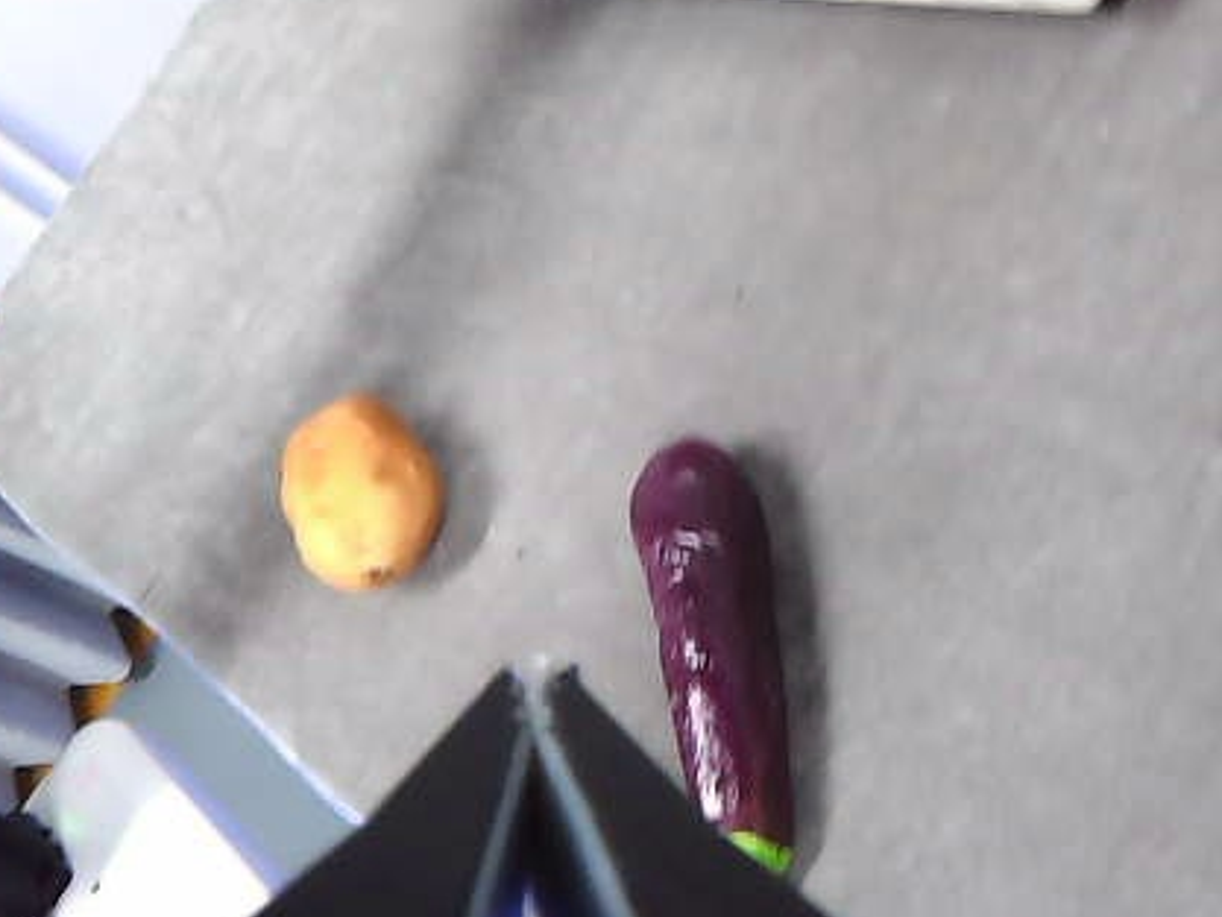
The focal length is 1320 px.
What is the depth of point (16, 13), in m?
1.388
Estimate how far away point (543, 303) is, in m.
0.585
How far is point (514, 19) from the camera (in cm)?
69.1
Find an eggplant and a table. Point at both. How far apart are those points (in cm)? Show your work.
Eggplant: pixel (713, 640), depth ≈ 42.3 cm
Table: pixel (1050, 391), depth ≈ 43.0 cm
Gap across the image ≈ 13.6 cm
Depth gap = 43.0 − 42.3 = 0.7 cm
Distance = √(gap across the image² + depth gap²) = √(13.6² + 0.7²) = 13.6 cm
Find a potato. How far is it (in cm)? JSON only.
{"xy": [361, 490], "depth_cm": 52.3}
